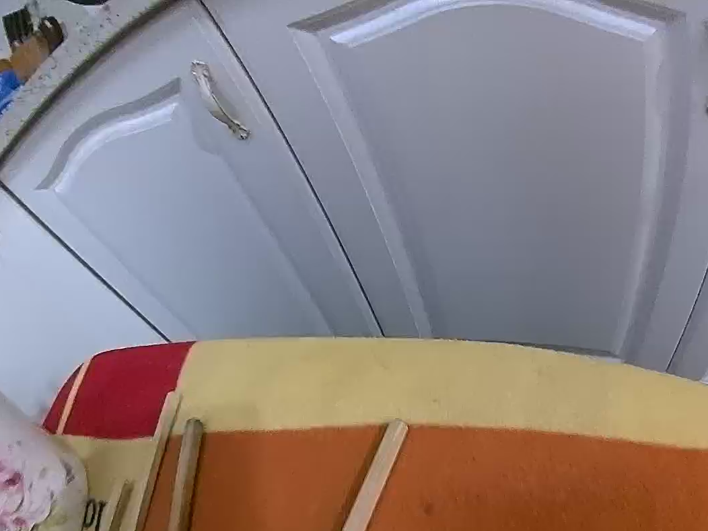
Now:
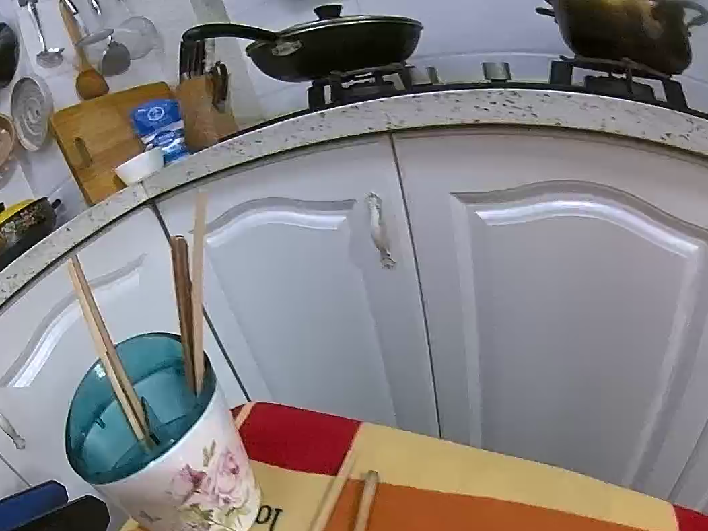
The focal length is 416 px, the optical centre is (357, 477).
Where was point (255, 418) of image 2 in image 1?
[88, 379]
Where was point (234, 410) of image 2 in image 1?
[71, 378]
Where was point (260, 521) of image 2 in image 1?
[87, 525]
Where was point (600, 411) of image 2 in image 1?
[569, 257]
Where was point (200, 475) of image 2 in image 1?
out of view
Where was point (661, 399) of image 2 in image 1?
[647, 233]
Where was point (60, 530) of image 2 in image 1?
moved
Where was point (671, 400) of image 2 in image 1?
[661, 233]
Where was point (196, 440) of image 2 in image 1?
out of view
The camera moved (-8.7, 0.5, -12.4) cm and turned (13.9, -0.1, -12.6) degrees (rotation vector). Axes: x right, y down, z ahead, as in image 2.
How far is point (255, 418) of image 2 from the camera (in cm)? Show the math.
In image 1: (88, 379)
Lens distortion: too large to triangulate
Depth by eye ~ 40.3 cm
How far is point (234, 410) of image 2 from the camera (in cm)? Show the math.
In image 1: (71, 378)
Lens distortion: too large to triangulate
Depth by eye ~ 42.1 cm
